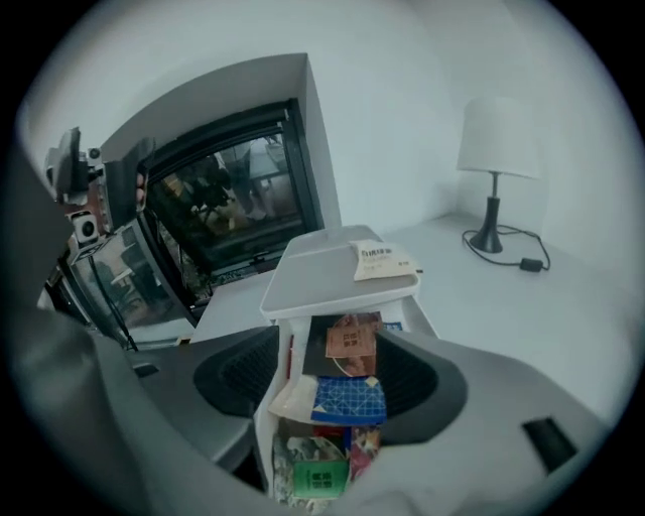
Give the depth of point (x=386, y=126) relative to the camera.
14.3 inches
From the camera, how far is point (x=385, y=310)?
6.9 inches
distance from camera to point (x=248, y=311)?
11.5 inches
